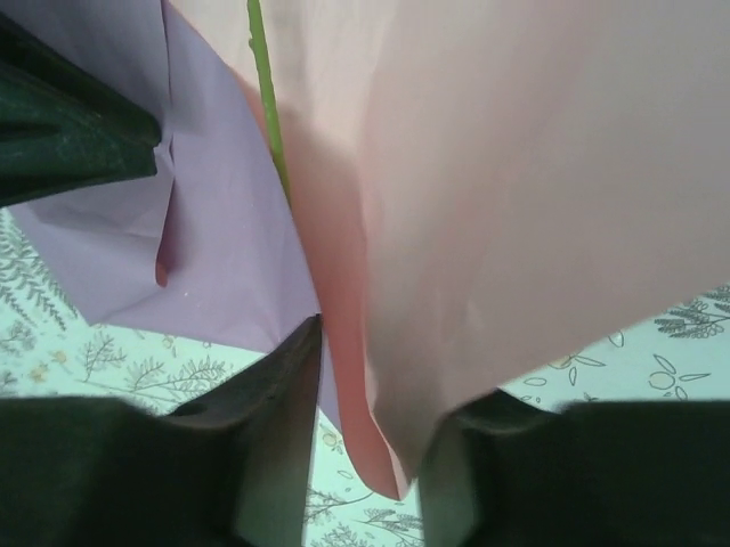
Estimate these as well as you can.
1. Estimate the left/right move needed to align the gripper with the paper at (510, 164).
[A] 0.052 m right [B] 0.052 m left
A
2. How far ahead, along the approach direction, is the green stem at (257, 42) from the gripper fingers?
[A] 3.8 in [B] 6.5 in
A
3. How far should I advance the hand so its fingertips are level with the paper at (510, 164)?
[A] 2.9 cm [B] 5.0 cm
B
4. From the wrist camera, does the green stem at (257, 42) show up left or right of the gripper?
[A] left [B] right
A
